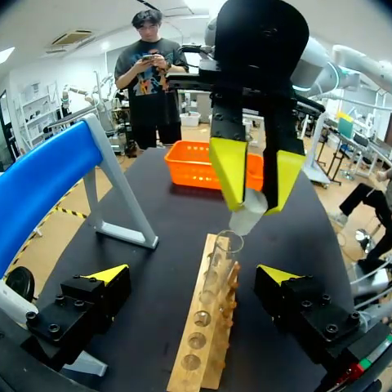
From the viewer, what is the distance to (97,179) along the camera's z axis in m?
1.948

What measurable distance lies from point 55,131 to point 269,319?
145.04 inches

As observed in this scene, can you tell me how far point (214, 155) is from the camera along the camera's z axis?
0.095 metres

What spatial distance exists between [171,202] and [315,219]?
421 mm

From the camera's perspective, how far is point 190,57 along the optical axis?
3.675 metres

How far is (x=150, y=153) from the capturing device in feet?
2.307

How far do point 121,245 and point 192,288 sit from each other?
182 millimetres

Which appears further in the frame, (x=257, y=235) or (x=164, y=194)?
(x=164, y=194)

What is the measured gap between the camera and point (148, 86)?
0.847 m

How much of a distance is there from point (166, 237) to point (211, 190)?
7.96 inches

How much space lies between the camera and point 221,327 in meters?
0.172

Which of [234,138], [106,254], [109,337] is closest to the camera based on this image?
[234,138]

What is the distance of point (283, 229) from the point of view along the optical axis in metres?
0.391

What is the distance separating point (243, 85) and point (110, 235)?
15.25 inches

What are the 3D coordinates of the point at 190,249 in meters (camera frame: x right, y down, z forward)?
(-0.011, 0.111, 0.349)

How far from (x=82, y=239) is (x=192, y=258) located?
10.74 inches

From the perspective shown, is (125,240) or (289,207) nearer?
(125,240)

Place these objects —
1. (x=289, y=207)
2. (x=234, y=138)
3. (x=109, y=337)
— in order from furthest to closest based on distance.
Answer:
(x=289, y=207)
(x=109, y=337)
(x=234, y=138)

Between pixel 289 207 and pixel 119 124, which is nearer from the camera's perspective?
pixel 289 207

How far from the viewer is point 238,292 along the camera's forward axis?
0.898 ft

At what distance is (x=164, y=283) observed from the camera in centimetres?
28.8

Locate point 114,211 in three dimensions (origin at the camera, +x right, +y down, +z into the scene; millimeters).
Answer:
(-218, 41, 429)

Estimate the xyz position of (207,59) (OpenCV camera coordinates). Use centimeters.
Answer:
(1.0, -10.6, 10.4)
